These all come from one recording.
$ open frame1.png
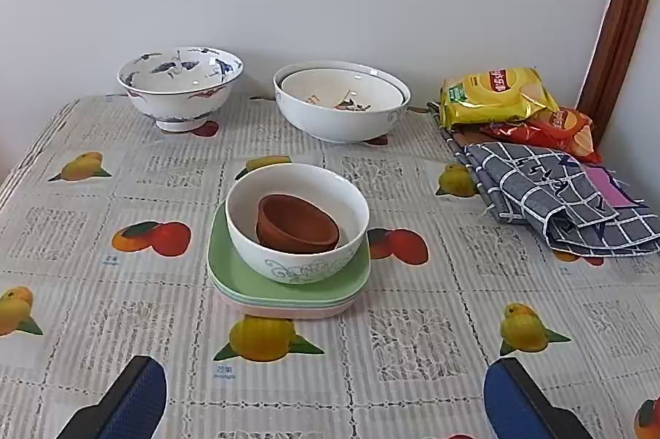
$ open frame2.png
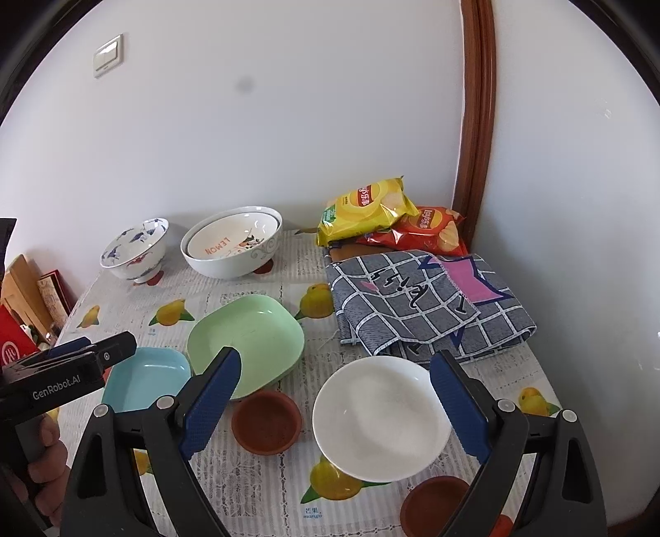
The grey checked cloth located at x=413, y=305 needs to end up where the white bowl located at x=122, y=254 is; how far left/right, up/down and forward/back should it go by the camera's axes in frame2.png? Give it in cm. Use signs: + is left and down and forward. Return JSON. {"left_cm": 59.3, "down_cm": -9.3, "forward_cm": 10.3}
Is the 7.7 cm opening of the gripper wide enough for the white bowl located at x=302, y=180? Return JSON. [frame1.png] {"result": false}
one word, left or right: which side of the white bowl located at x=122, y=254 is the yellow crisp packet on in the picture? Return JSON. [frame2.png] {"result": "right"}
